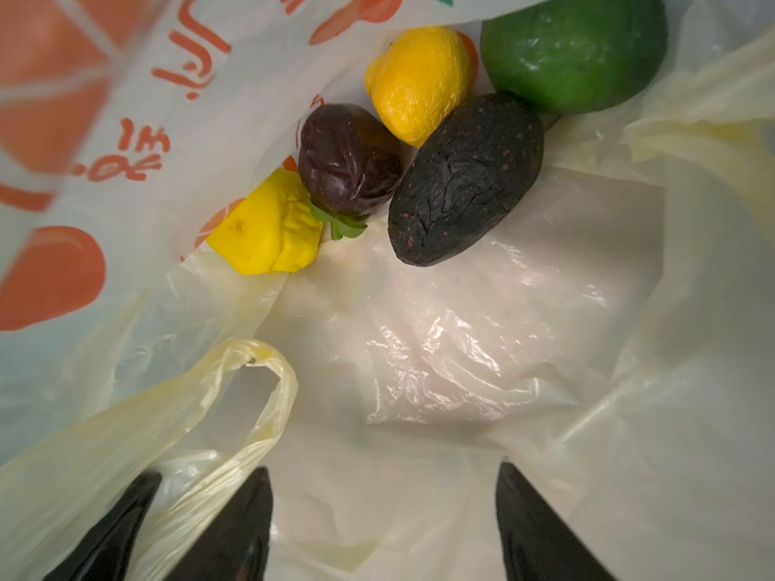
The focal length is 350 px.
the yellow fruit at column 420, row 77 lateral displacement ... Right by 22 mm.
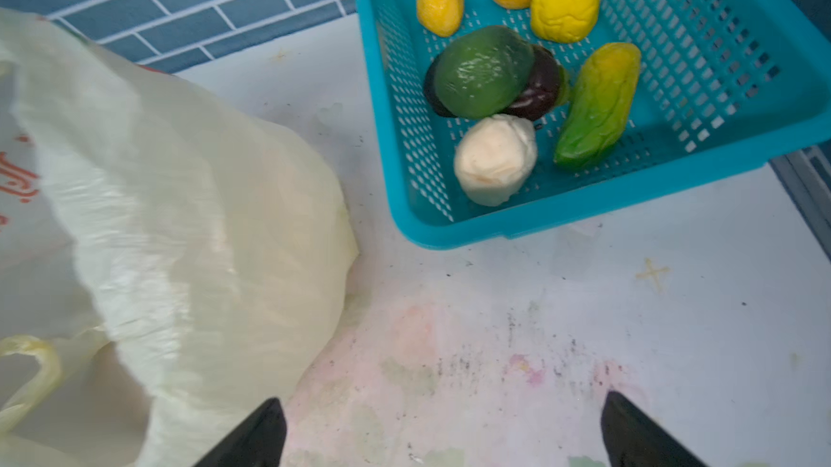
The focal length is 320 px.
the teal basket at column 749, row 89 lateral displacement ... Right by 214 mm.
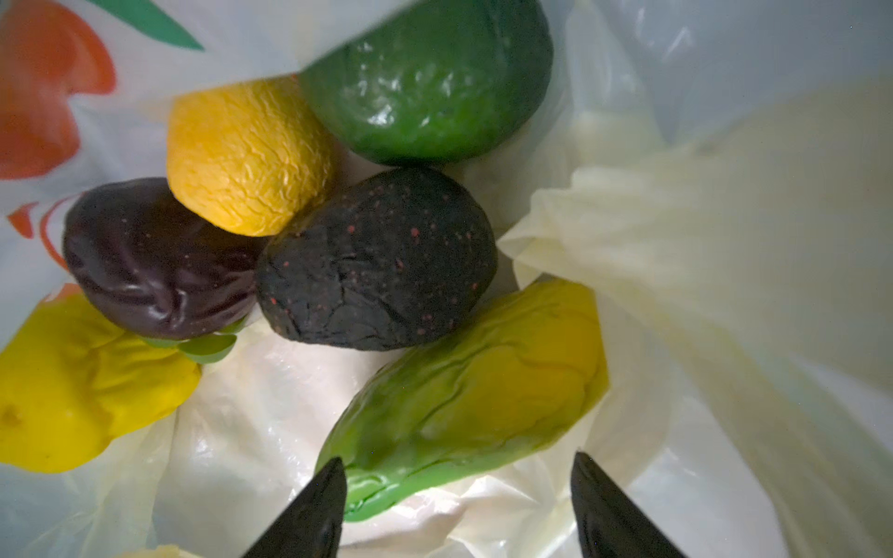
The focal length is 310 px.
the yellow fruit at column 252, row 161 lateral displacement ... Left by 63 mm.
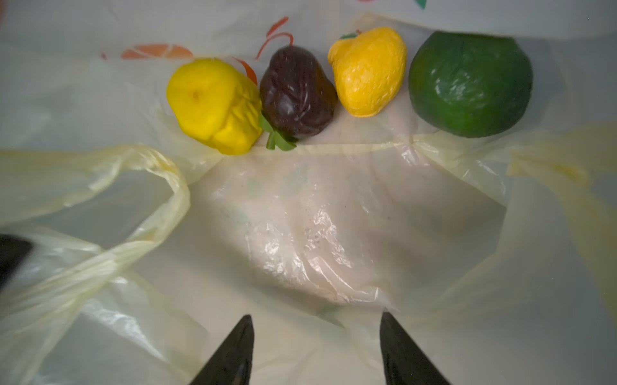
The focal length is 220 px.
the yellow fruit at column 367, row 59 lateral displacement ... Right by 38 mm.
